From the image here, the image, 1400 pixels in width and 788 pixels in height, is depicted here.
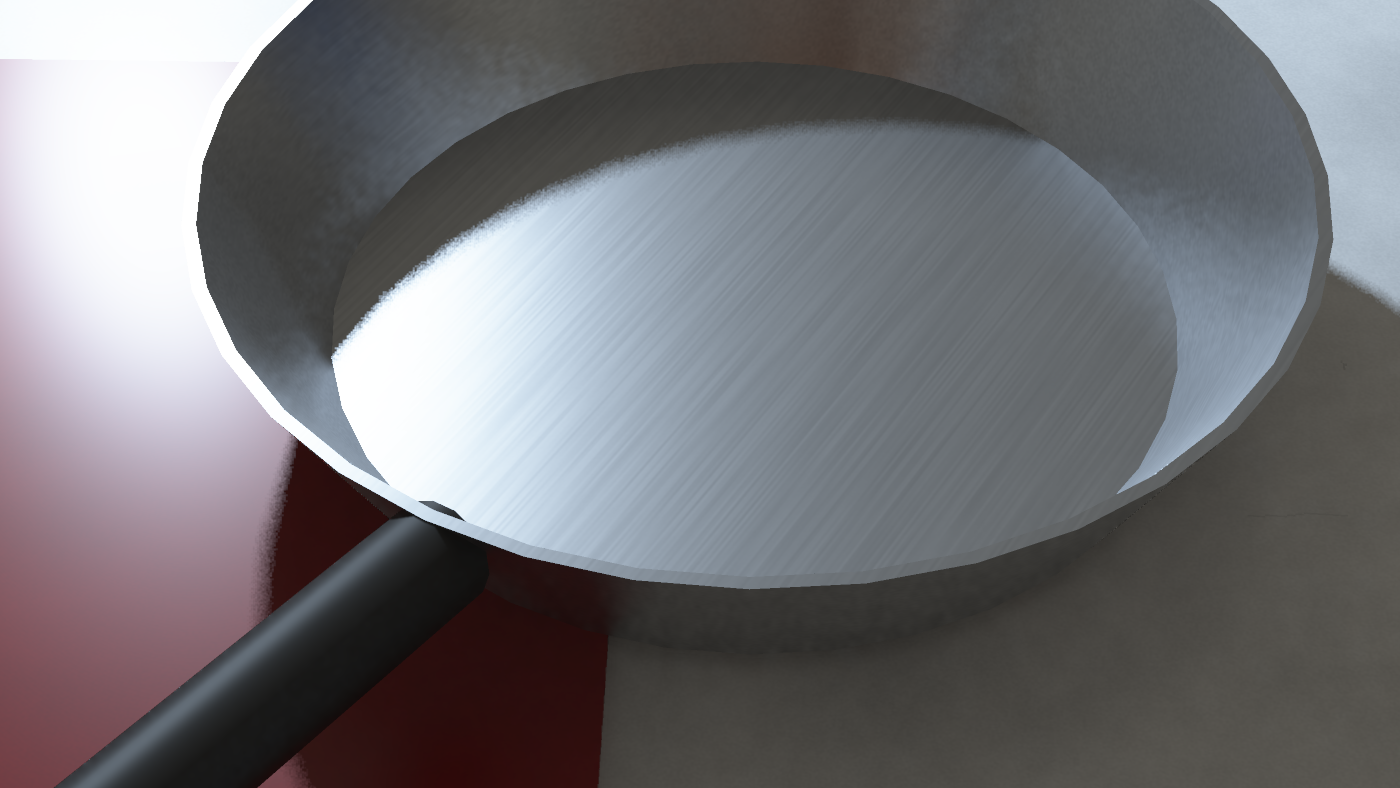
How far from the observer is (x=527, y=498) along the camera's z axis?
0.57 metres

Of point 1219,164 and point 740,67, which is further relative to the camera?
point 740,67

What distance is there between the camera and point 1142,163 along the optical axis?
0.64 metres

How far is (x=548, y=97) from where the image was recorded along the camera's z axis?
26.36 inches

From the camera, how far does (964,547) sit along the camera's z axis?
0.56 m

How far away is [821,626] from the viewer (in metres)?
0.53

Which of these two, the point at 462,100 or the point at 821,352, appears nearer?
the point at 821,352

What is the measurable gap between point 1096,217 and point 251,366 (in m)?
0.20

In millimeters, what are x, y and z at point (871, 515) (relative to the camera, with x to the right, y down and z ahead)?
(35, 25, 567)

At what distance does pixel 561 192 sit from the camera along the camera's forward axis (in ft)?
2.11

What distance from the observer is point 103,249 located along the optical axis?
0.64m

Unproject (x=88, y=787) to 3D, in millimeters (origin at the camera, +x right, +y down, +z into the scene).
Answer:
(-98, 63, 444)

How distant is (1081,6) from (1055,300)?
3.08 inches

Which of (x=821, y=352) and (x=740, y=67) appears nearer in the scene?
(x=821, y=352)

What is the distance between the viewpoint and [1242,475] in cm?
58.4

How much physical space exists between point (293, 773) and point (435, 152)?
18.2 cm

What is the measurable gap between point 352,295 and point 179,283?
0.136ft

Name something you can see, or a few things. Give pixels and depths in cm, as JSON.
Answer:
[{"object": "pan", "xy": [725, 315], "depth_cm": 61.2}]
